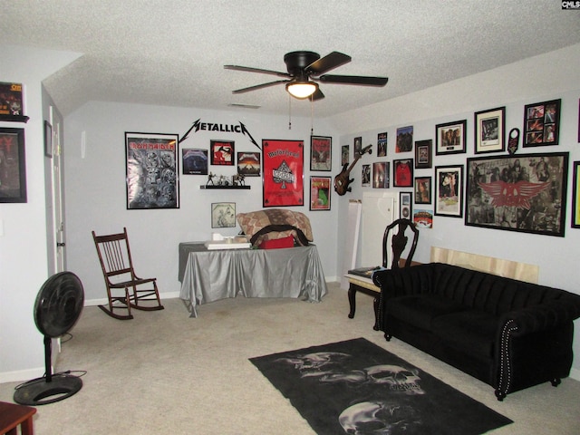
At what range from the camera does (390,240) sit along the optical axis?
5676 mm

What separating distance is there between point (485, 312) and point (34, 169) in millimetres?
4148

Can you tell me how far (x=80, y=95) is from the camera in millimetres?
4691

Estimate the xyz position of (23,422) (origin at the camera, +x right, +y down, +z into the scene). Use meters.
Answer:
(-1.37, 1.05, 2.10)

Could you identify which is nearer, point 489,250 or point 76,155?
point 489,250

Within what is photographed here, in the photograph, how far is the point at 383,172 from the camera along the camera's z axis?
228 inches

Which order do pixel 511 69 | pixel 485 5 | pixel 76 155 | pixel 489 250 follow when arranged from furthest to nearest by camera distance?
pixel 76 155 → pixel 489 250 → pixel 511 69 → pixel 485 5

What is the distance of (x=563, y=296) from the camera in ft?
10.8

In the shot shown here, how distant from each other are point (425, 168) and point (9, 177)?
432 centimetres

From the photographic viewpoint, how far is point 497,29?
2793 mm

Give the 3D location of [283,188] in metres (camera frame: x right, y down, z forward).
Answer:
(-0.11, -0.47, 6.52)

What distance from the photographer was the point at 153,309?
5.26 meters

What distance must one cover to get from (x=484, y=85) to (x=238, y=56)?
2395 mm

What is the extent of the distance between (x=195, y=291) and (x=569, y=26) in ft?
14.2

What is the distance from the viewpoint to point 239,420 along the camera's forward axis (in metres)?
2.83

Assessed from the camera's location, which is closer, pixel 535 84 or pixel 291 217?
pixel 535 84

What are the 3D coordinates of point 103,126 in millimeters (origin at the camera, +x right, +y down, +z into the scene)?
(-2479, -1212, 5457)

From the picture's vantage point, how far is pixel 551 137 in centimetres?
365

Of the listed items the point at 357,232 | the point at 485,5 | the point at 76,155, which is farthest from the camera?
the point at 357,232

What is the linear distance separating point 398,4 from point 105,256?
15.4 ft

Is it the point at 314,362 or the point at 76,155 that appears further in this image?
the point at 76,155

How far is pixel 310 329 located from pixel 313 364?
92cm

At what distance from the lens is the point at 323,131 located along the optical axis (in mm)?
6746
